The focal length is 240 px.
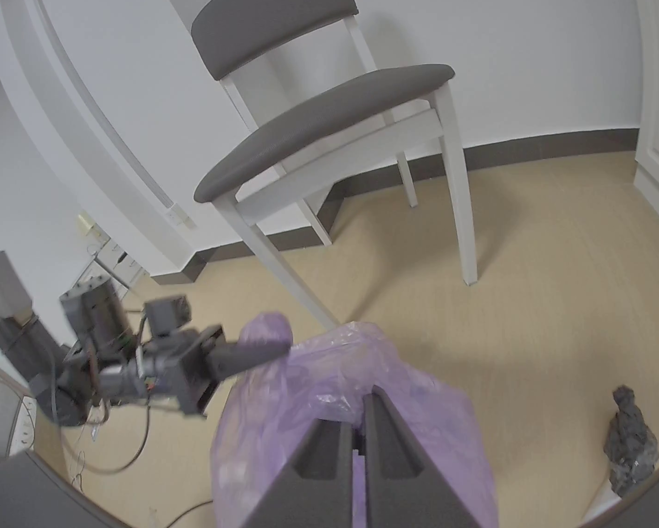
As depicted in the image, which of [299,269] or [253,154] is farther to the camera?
[299,269]

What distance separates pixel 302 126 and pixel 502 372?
0.497 m

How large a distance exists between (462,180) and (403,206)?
1.543ft

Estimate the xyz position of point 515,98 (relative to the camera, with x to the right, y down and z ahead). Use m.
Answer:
(0.561, -0.515, 0.514)

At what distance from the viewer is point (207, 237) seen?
3.561 feet

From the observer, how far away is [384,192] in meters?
0.906

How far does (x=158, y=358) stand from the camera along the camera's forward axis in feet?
0.572

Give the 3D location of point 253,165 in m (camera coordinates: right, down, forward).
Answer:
(-0.093, -0.117, 0.273)

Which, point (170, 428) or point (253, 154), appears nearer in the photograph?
point (253, 154)

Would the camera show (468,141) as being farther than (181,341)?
Yes

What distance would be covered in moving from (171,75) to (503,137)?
3.489ft

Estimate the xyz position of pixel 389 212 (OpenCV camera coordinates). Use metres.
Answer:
(0.207, -0.180, 0.806)

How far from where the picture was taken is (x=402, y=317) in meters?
0.523

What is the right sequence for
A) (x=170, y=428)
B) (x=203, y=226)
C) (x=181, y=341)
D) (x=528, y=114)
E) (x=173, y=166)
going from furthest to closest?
1. (x=203, y=226)
2. (x=173, y=166)
3. (x=170, y=428)
4. (x=528, y=114)
5. (x=181, y=341)

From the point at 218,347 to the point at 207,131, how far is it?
710mm

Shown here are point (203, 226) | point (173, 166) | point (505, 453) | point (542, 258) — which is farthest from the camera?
point (203, 226)

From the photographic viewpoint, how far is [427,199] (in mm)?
752

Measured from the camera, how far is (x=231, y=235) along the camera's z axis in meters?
1.020

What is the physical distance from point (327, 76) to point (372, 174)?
1.280ft

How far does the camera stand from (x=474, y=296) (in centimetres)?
46.3

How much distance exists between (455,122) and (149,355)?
1.424 ft

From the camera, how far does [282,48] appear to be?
61.7cm

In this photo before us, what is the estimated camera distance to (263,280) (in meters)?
0.902
